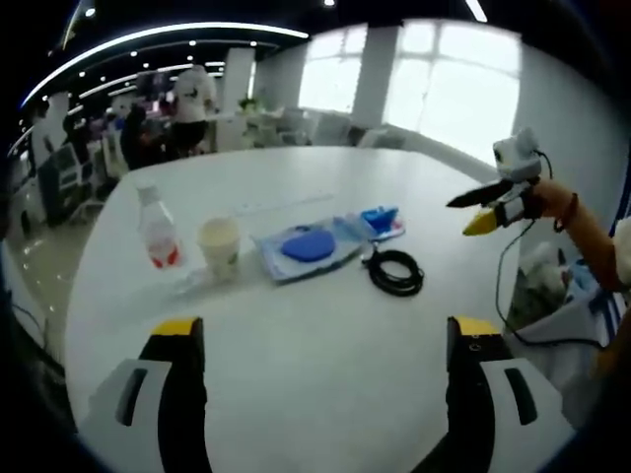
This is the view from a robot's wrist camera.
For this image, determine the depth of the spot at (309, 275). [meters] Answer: 0.344 meters
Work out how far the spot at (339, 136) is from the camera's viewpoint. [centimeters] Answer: 247.5 centimeters
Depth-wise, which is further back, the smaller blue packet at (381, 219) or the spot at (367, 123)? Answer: The spot at (367, 123)
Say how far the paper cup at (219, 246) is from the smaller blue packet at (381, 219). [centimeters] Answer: 36.1 centimeters
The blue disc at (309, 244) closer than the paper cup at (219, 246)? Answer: No
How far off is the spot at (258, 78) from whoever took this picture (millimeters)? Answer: 4882 millimeters
